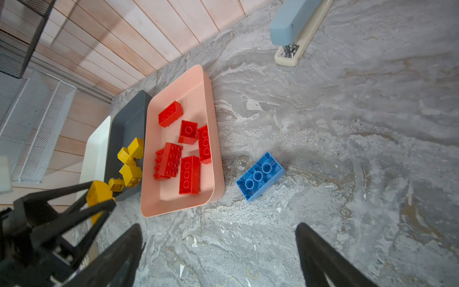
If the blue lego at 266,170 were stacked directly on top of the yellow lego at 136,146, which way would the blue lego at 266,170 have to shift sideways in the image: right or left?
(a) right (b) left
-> b
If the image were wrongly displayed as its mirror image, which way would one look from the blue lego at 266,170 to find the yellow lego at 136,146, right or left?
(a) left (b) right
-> b
